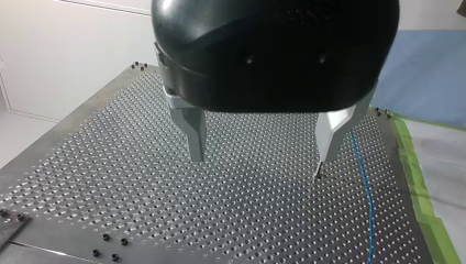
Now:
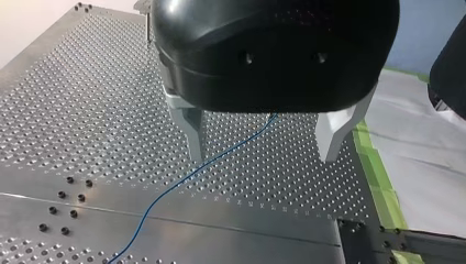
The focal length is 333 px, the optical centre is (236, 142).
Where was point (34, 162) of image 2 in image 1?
[74, 216]
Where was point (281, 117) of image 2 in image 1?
[329, 177]
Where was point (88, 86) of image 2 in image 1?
[136, 140]
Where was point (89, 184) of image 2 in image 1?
[124, 242]
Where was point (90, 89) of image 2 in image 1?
[137, 143]
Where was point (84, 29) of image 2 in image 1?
[138, 86]
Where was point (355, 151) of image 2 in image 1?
[415, 219]
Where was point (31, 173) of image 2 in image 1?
[69, 228]
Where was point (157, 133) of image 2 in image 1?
[197, 190]
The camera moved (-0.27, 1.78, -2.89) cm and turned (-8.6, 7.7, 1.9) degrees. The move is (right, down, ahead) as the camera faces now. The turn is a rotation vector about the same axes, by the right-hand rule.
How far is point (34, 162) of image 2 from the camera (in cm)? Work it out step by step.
Match in image 1: (74, 216)
Lens distortion: small
Without the rotation = (74, 216) rotated by (8.6, -7.7, -1.9) degrees = (21, 175)
Parallax in x = 21 - 34 = -13 px
Pixels from centre = 21 - 236 = -215 px
Depth = (focal length · move right - pixels from centre · move ahead) / parallax = (333 · (-0.27) - (-215) · (-2.89)) / (-13) = (-89.91 - 621.35) / (-13) = -711.26 / (-13) = 54.7 cm
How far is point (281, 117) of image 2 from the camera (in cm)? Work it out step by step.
Match in image 1: (329, 177)
Lens distortion: small
Without the rotation = (329, 177) rotated by (8.6, -7.7, -1.9) degrees = (282, 124)
Parallax in y = 124 - 117 = 7 px, too small to triangulate
Estimated depth ≈ 77.7 cm
